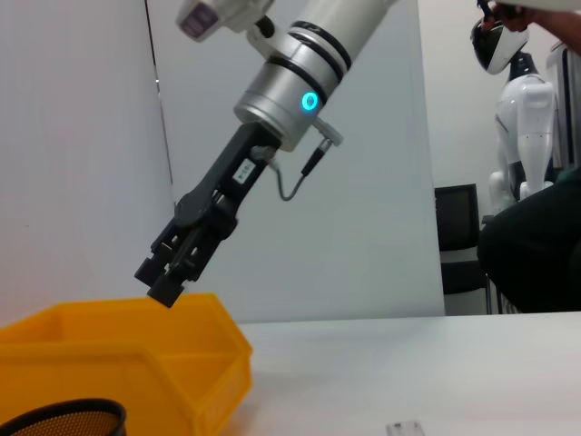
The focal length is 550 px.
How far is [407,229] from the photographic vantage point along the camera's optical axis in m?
0.797

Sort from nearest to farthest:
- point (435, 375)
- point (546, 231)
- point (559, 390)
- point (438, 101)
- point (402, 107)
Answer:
point (559, 390)
point (435, 375)
point (402, 107)
point (546, 231)
point (438, 101)

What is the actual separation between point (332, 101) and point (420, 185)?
0.575 feet

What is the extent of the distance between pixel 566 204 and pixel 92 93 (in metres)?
0.932

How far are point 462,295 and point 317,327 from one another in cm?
178.4

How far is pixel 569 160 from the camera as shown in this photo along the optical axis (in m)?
1.875

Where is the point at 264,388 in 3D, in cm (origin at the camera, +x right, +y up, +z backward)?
(-2.2, -18.5, -61.0)

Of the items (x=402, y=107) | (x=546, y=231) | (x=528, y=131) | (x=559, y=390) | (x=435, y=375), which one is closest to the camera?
(x=559, y=390)

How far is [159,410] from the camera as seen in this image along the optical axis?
1.430ft

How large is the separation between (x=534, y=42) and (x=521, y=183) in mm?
650

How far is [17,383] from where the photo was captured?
46.8 cm

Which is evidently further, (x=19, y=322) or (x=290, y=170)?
(x=290, y=170)

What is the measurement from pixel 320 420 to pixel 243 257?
1.253 ft

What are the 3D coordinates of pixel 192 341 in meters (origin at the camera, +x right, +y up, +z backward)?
(-0.092, -0.122, -0.559)

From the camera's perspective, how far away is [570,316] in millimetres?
717

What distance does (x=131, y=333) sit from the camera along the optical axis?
57.5 centimetres

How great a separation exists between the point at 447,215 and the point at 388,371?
2003 mm

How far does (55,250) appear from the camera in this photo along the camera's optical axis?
61.2cm

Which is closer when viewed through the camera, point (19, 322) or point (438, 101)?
point (19, 322)

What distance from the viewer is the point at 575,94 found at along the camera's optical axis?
5.956 ft

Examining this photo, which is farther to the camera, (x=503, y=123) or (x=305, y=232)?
(x=503, y=123)

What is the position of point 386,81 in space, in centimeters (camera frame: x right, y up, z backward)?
(14.3, 19.5, -78.0)

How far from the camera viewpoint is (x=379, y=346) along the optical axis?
69.4 cm
